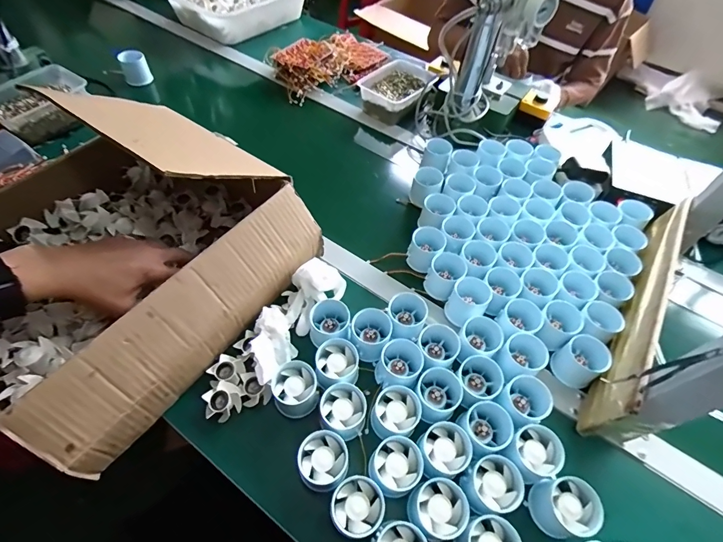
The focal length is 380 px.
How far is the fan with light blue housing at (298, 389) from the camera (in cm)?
45.8
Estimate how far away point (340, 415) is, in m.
0.427
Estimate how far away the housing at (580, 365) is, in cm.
50.4
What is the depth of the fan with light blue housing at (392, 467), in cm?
41.5
